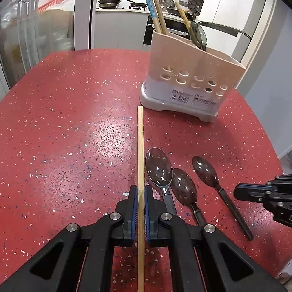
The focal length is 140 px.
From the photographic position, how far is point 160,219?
0.07 m

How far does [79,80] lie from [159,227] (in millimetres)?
316

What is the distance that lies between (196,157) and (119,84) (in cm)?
21.1

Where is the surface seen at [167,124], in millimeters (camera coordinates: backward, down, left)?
(-222, -35, -34)

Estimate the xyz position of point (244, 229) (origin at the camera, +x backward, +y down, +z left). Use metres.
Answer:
(-0.135, 0.118, -0.145)

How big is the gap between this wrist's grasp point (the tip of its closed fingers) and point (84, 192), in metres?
0.07

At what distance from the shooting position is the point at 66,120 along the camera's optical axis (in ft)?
0.63

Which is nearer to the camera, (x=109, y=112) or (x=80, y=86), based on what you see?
(x=109, y=112)

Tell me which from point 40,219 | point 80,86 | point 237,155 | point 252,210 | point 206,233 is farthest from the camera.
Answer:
point 80,86

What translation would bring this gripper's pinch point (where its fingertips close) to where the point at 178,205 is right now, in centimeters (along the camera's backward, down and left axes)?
(-2.1, 2.7, -4.3)

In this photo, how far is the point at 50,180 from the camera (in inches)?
5.32

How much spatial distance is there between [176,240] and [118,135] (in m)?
0.16

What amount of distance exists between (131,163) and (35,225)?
0.14m

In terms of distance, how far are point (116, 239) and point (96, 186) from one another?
92mm

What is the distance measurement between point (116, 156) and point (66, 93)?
0.595 feet

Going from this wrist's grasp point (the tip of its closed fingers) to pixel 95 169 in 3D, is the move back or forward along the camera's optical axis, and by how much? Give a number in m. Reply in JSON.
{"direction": "forward", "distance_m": 0.028}

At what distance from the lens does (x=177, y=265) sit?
0.137ft

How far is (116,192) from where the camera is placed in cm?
14.6

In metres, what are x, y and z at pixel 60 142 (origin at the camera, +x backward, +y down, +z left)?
(-0.168, -0.007, 0.120)

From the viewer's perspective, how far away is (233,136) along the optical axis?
0.24 meters

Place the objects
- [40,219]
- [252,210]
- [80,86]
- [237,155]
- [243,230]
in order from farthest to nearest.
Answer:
1. [80,86]
2. [237,155]
3. [252,210]
4. [243,230]
5. [40,219]

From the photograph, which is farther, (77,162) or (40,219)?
(77,162)

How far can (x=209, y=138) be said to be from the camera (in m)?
0.22

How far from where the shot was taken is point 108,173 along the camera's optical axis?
157 millimetres

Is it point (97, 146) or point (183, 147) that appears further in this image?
point (183, 147)

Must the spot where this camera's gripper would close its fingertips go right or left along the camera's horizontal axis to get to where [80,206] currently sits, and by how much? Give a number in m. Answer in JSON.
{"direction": "left", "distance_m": 0.067}

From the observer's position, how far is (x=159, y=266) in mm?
103
